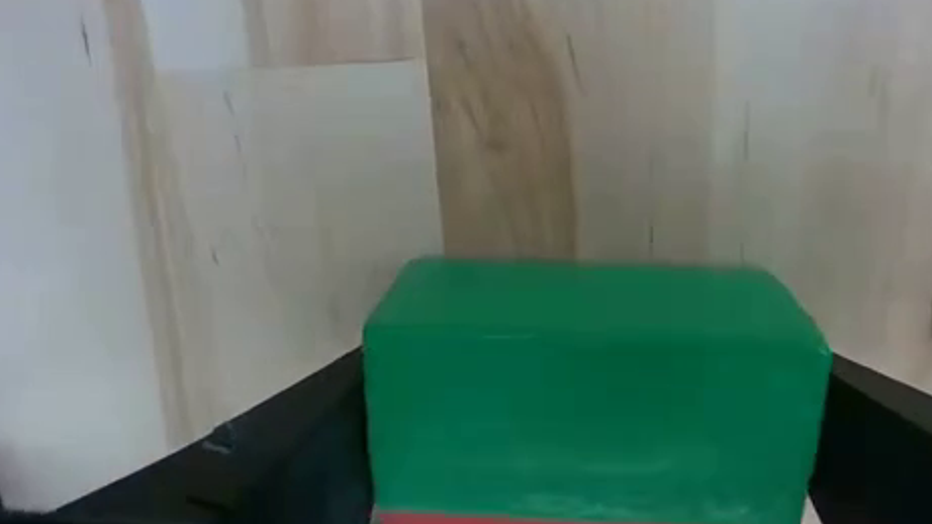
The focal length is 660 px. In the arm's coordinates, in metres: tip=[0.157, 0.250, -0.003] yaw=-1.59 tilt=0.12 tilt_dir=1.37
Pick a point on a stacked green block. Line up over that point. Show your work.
Stacked green block: at (595, 389)
Going straight down, the gripper lands at: (601, 373)
Offset right in the picture ~ -0.001 m
Offset up in the picture ~ 0.010 m (as if seen from straight overhead; perspective puts the point's pixel below the landing spot)
Picture right, in the arm's axes = (cos(yaw), sin(yaw)) = (cos(-1.59), sin(-1.59)) = (-0.019, -1.000)
Picture up, in the arm's axes = (-sin(yaw), cos(yaw)) = (1.000, -0.019)
Move = offset right * picture right + offset up * picture up = -0.001 * (-0.019, -1.000) + 0.010 * (1.000, -0.019) = (0.010, 0.001) m
New position = tip + move = (0.157, 0.250) + (0.010, 0.001) = (0.167, 0.251) m
Length of the move = sqrt(0.010**2 + 0.001**2) = 0.010 m
Lined up before the move (within 0.02 m)? 0.010 < 0.02, so yes
